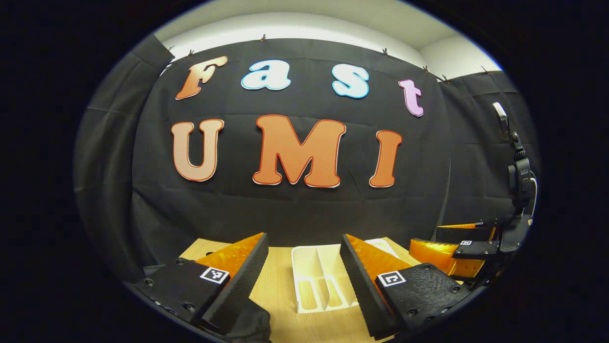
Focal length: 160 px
Say the depth of the spot at pixel 393,211.

Maybe 74.6 centimeters.

Is the spot at pixel 365,142 less than 130 centimeters away from where the picture was taken?

yes

At what distance from the camera does the spot at pixel 191,233 appear?

Depth: 66.9 centimeters.

camera to the spot at pixel 306,152 distance pls

Maybe 64.8 centimeters.

